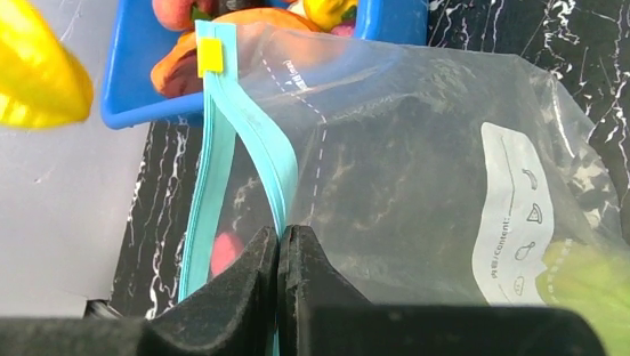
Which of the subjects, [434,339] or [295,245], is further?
[295,245]

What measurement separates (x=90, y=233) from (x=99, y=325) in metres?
0.780

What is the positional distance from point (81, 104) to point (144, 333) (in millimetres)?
215

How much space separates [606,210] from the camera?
1.048 feet

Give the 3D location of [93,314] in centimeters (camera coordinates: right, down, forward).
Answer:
(-34.4, 21.1, 75.7)

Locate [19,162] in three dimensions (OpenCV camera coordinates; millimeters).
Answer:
(-397, -21, 656)

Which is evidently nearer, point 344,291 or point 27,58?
point 344,291

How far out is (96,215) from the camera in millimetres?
743

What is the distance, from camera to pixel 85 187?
2.377 ft

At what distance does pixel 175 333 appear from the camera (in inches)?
2.86

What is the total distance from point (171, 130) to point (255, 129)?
1.916ft

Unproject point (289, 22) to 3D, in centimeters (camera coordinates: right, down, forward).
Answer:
(-2.3, -13.8, 43.9)

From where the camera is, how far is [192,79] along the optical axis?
53.0 centimetres

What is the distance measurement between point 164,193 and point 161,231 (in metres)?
0.053

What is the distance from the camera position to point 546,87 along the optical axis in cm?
35.7

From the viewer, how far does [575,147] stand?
1.101 ft

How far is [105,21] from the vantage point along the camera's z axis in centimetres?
71.1

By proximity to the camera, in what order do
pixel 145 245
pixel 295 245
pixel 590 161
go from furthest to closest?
1. pixel 145 245
2. pixel 590 161
3. pixel 295 245

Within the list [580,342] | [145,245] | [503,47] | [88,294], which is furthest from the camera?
[88,294]

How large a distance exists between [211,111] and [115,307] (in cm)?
63.6

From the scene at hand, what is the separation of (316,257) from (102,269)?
736 mm

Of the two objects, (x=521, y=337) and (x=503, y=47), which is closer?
(x=521, y=337)

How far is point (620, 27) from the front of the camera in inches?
13.46
